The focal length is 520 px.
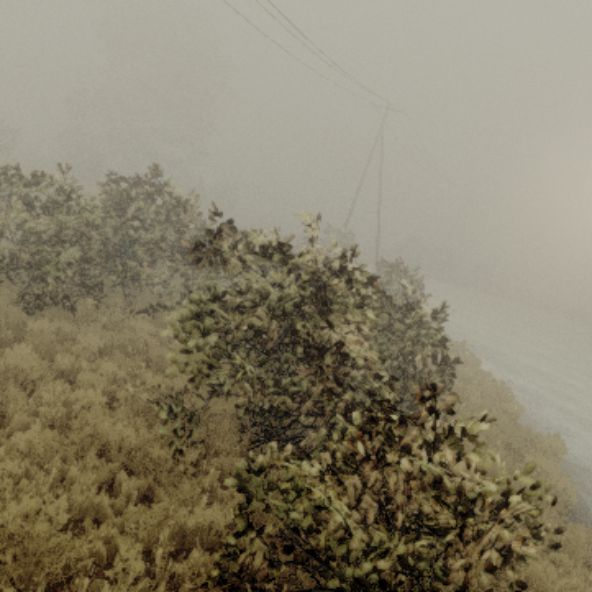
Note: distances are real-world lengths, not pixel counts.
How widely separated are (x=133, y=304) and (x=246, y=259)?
7.90 meters

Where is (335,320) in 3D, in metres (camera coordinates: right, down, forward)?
(0.57, 0.32, 7.47)

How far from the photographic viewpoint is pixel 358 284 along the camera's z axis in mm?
7267

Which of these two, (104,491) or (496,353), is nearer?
(104,491)

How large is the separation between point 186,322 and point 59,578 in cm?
298

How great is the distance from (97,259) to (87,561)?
7.93 meters

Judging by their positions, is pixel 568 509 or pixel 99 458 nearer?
pixel 99 458

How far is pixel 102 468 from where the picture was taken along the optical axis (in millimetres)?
6766

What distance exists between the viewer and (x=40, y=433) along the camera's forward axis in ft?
22.4

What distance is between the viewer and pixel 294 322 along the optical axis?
737 centimetres

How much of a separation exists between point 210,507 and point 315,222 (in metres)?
4.03

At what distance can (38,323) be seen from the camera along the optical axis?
32.4 feet

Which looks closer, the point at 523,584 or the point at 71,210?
the point at 523,584

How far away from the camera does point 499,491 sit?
414 cm

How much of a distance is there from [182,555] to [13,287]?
8.59 metres

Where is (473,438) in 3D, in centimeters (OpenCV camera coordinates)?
(147, 117, 442)

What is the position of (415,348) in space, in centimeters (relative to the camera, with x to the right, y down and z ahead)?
(245, 103, 1075)

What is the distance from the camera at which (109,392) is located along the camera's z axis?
30.0ft

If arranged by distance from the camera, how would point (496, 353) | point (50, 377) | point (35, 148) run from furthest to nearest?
1. point (35, 148)
2. point (496, 353)
3. point (50, 377)

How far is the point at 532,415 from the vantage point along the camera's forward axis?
15992mm

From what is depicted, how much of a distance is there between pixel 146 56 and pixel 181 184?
1279 centimetres

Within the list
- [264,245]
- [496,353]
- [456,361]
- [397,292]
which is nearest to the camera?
[264,245]
